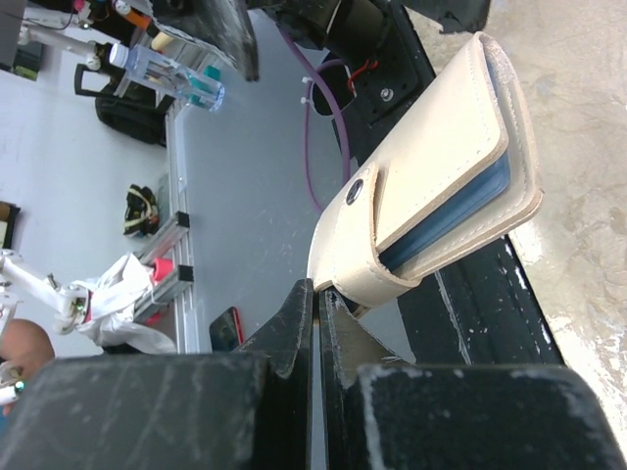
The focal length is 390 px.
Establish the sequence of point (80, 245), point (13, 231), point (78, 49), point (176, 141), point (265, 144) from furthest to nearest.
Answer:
point (80, 245) → point (13, 231) → point (78, 49) → point (176, 141) → point (265, 144)

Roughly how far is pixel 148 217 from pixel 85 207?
36.3cm

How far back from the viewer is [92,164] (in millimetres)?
2469

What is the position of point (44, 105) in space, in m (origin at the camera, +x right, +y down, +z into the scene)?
(-1.765, -0.866, 2.427)

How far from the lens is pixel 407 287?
0.113 m

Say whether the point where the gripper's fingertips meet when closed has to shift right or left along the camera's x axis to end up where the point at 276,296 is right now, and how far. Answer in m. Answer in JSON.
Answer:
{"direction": "left", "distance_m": 0.056}

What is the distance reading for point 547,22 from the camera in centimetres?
30.2

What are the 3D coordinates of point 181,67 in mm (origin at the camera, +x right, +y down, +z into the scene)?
(-233, -290, 638)

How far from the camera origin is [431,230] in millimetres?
104

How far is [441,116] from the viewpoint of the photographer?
104 millimetres

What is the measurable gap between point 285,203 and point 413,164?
41.0 centimetres

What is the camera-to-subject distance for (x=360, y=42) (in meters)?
0.397

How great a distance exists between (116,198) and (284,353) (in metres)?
2.759

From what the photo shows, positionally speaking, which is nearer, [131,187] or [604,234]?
[604,234]

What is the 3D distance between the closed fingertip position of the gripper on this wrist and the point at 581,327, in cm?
21.1

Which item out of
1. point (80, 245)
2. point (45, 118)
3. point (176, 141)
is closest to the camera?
point (176, 141)

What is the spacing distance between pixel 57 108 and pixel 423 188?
10.051ft

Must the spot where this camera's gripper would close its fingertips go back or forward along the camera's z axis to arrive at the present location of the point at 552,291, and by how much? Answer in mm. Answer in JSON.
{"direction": "forward", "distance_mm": 124}

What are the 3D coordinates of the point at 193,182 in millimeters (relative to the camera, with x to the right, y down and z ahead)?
(-244, -112, 736)

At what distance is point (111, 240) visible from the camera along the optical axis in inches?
92.74

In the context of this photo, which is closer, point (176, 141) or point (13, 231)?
point (176, 141)

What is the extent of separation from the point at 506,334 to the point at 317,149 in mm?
300

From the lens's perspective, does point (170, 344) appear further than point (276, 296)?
Yes

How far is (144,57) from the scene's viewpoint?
1.948ft

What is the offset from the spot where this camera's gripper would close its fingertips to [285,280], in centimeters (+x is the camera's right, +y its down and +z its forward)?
(-4.3, 3.2, 33.6)

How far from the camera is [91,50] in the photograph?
135.3 centimetres

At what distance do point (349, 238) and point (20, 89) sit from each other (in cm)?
307.8
